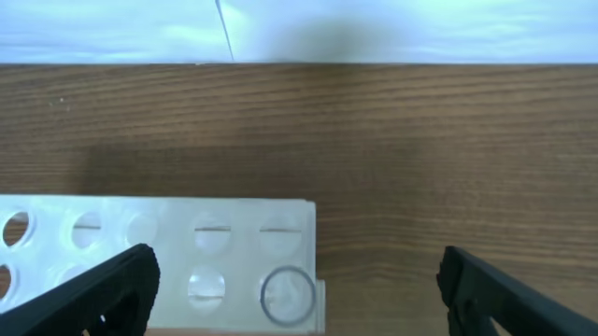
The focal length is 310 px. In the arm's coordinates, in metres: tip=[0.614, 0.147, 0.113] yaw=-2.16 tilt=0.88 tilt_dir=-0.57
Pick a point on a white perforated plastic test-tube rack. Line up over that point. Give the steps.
White perforated plastic test-tube rack: pixel (234, 244)
Where the gripper would land: (300, 272)
Offset right in the picture ≈ -0.029 m
Offset up in the picture ≈ 0.012 m
Picture right, in the arm's axes = (cos(yaw), sin(yaw)) = (cos(-2.16), sin(-2.16)) = (-0.556, -0.831)
Picture up, in the arm's axes = (-sin(yaw), cos(yaw)) = (0.831, -0.556)
Move = offset right × picture right + offset up × picture up = -0.029 × (-0.556, -0.831) + 0.012 × (0.831, -0.556) = (0.026, 0.017) m
Target = tip + move = (0.614, 0.147) + (0.026, 0.017) = (0.640, 0.164) m
Distance to move = √(0.026² + 0.017²) = 0.031 m
Lined up to begin with (within 0.02 m)? 0.031 ≥ 0.02, so no
